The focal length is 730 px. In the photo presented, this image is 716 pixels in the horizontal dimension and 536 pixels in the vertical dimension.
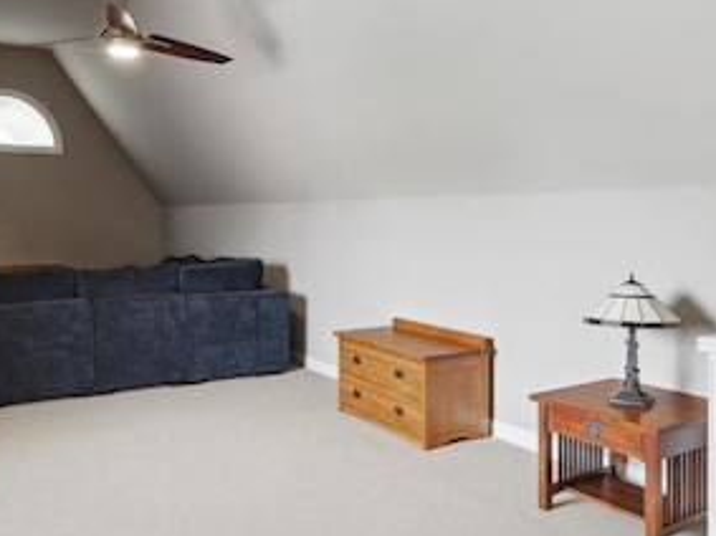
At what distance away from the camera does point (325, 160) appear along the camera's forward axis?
5.38 metres

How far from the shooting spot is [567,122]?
3.46 meters

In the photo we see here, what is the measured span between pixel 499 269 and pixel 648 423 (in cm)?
156

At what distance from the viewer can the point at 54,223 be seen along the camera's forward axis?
8.71 metres

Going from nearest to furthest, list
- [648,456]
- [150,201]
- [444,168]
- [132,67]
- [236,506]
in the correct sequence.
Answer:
[648,456] → [236,506] → [444,168] → [132,67] → [150,201]

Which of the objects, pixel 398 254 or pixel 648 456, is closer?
pixel 648 456

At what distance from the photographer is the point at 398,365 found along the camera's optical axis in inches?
169

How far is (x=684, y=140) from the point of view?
3116 millimetres

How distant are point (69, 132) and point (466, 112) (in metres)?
6.42

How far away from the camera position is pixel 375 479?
3680mm

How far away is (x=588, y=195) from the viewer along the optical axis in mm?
3764

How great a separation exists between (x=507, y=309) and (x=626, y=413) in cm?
131

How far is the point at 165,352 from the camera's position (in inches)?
214

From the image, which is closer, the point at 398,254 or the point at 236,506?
the point at 236,506

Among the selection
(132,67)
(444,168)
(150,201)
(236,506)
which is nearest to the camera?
(236,506)

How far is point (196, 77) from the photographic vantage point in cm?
574

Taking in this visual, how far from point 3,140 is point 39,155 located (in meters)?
0.42

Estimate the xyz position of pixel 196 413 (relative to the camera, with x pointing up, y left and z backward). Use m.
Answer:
(-0.95, 1.07, -4.83)

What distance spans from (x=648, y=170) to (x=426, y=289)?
1832 millimetres

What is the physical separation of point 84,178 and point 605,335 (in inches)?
277

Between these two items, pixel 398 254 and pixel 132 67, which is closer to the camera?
pixel 398 254

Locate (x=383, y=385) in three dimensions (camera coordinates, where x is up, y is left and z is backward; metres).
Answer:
(-0.70, -0.15, -4.45)

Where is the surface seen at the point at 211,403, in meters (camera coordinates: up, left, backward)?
(-0.92, 1.02, -5.06)
